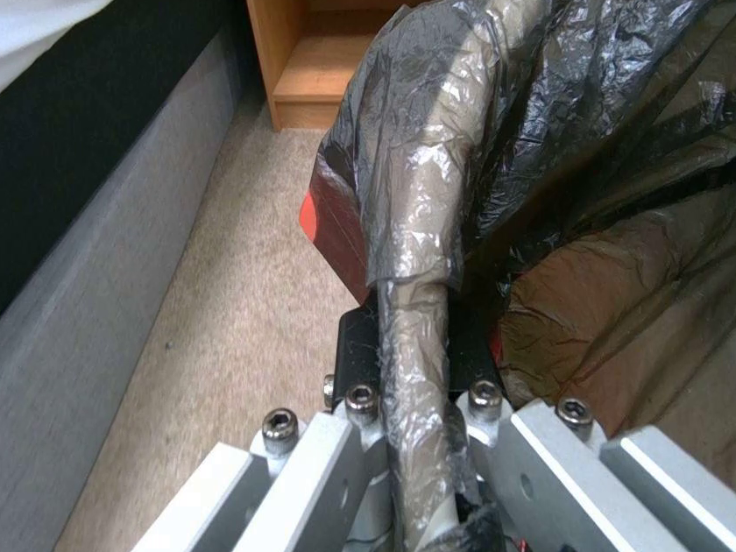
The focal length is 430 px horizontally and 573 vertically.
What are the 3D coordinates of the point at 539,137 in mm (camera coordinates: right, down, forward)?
(55, -34, 137)

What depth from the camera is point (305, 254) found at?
0.69 m

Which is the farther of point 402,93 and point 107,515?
point 107,515

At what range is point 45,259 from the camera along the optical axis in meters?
0.47

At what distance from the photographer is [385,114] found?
130 mm

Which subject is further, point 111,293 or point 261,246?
point 261,246

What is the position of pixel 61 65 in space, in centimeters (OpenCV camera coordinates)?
(-32.8, -16.9, 44.9)

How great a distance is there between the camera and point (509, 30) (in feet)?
0.40

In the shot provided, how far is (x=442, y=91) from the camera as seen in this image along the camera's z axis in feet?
0.39

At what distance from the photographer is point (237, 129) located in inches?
34.81

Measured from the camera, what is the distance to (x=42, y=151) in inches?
17.43

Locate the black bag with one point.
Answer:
[440,173]

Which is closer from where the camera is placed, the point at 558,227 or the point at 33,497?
the point at 558,227

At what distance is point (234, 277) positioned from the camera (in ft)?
2.23

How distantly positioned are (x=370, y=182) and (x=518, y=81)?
0.164 ft

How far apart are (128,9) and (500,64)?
571mm

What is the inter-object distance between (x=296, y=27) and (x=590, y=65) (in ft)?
2.98

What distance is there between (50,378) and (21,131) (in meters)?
0.20
